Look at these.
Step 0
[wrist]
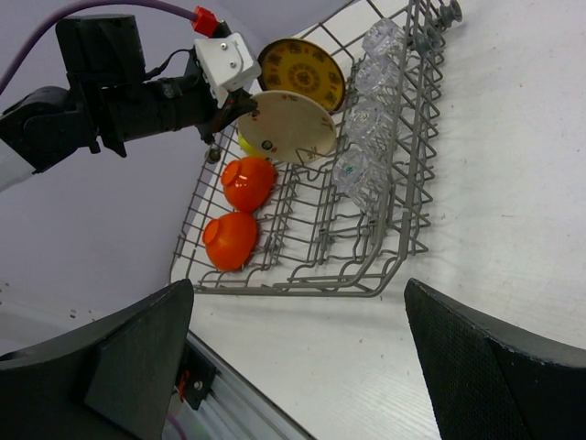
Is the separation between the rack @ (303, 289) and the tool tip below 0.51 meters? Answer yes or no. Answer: Yes.
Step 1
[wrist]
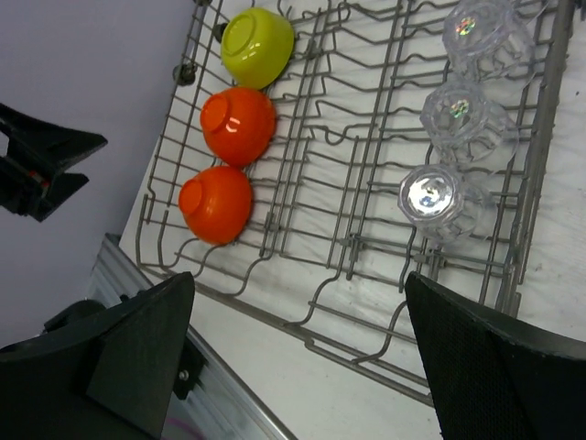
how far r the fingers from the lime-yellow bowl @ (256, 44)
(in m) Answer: ~0.399 meters.
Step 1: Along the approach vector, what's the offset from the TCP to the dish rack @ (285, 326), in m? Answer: ~0.060 meters.
